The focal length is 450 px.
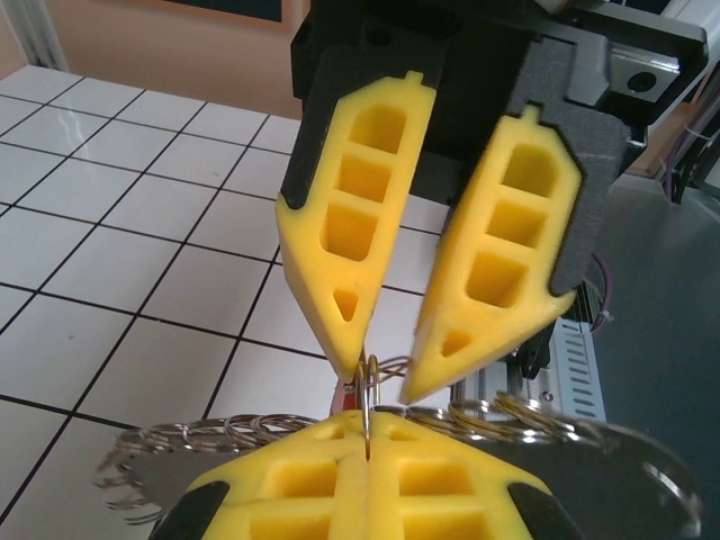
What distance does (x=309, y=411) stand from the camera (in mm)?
371

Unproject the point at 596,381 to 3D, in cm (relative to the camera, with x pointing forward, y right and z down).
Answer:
(42.1, 22.8, 10.4)

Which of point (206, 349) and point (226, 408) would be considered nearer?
point (226, 408)

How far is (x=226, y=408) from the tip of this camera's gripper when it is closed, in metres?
0.303

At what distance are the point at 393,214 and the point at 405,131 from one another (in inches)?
0.75

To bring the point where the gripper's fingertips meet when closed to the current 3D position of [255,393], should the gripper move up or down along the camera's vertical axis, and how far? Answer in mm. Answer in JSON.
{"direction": "down", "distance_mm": 68}

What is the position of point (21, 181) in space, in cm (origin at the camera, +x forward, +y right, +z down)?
(51.8, -39.5, -10.7)

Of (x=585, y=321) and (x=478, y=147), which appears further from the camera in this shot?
(x=585, y=321)

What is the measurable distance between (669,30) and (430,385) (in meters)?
0.101

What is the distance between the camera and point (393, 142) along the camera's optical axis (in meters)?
0.104

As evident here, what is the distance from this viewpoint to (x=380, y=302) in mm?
458

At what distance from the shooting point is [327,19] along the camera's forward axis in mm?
110

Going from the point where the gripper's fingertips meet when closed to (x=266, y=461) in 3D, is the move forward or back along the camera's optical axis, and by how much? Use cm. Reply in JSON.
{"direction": "back", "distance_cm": 2.3}

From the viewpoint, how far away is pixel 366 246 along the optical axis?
0.329 feet

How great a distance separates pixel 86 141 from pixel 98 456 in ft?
1.425

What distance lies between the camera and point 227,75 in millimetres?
714

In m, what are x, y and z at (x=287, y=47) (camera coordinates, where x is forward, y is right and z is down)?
(0.670, -0.107, -0.341)

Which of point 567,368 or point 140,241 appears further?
point 140,241

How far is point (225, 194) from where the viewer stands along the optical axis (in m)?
0.544

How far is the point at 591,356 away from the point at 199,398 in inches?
14.63

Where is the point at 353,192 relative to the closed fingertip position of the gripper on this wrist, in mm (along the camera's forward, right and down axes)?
(9, -2, -53)

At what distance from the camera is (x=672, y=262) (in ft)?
1.810

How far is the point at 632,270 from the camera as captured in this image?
21.01 inches

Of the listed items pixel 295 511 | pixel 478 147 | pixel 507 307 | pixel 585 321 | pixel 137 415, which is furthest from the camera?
pixel 585 321

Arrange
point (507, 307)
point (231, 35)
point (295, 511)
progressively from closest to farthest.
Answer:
1. point (295, 511)
2. point (507, 307)
3. point (231, 35)

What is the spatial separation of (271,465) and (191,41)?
0.773 m

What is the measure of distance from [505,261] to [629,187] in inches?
27.01
